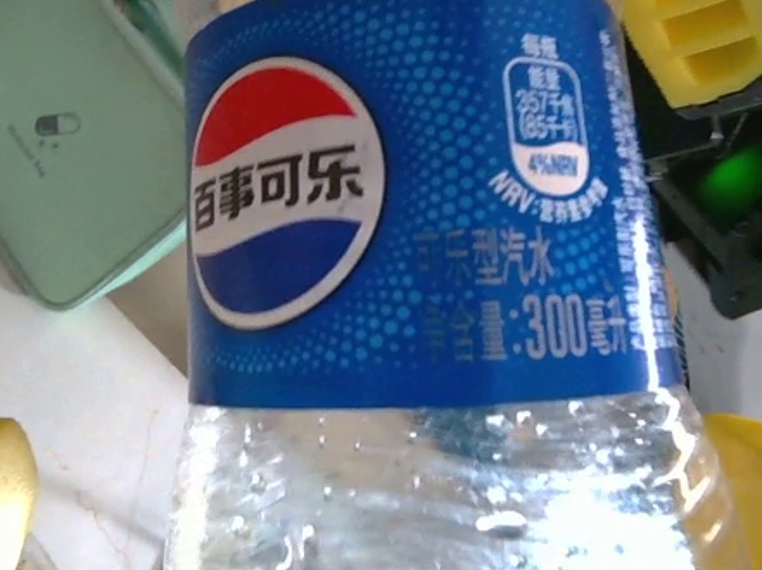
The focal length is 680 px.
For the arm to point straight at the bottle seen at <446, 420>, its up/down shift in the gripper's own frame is 3 cm up.
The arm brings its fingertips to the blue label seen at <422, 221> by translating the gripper 1 cm right, 4 cm up and 2 cm back.
